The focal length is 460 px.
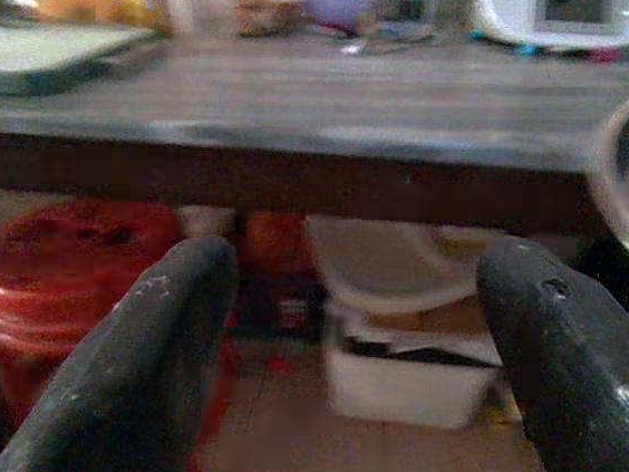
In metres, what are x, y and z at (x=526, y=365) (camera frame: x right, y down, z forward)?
(0.036, 0.022, 0.076)

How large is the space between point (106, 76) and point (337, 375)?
0.629 metres

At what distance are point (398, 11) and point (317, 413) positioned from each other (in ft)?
2.586

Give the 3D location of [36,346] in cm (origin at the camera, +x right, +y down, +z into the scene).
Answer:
(-35.1, 13.9, 57.9)

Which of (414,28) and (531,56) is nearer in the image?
(531,56)

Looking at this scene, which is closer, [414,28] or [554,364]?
[554,364]

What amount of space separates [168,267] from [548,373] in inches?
2.56

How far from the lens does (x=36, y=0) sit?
65.1 cm

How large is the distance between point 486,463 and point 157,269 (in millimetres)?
941

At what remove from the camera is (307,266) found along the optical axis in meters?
0.941

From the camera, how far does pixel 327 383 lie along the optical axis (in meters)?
0.971

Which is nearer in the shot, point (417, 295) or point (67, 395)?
point (67, 395)

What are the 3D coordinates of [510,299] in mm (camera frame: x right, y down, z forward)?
(37, 12, 85)

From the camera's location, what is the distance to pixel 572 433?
0.063 meters

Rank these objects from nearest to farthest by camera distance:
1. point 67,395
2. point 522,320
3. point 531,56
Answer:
point 67,395, point 522,320, point 531,56

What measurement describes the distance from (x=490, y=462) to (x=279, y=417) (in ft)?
1.361

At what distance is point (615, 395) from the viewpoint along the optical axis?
5.7 cm

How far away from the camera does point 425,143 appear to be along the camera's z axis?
13.75 inches

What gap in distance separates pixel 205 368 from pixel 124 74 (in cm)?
49.5

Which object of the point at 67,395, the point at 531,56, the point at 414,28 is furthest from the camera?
the point at 414,28

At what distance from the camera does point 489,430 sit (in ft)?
2.918

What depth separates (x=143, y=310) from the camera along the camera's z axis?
2.69 inches

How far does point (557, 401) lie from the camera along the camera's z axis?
67 mm
